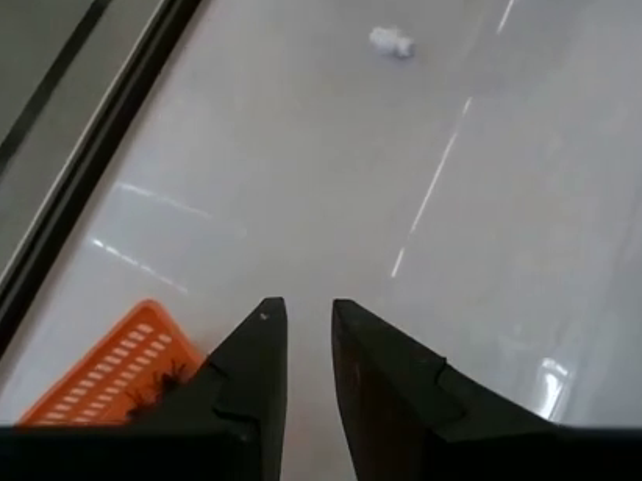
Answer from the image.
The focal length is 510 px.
**Where along the depth axis is pixel [331, 452], counting from the camera? No need to be exact. Don't use digits.**
three hundred nine millimetres

**Where along the depth axis is pixel [264, 320], counting from the camera? No need to be exact. Don't use digits.**
ninety-two millimetres

**Where along the depth axis is pixel [139, 297], counting from the camera? No need to be exact. Don't use digits.**
three hundred sixty-one millimetres

**Where along the depth axis is pixel [531, 372], counting from the camera? No need to be exact. Don't use digits.**
three hundred seven millimetres

**Where along the depth axis is pixel [46, 384], counting from the camera? No need to be exact. Don't use digits.**
three hundred fifty-one millimetres

**Where along the depth axis is pixel [389, 166], counting from the camera? No need to be exact. Don't use digits.**
three hundred sixty-two millimetres

**depth of pixel [188, 3]
No need to be exact. Don't use digits.**
four hundred thirty-four millimetres

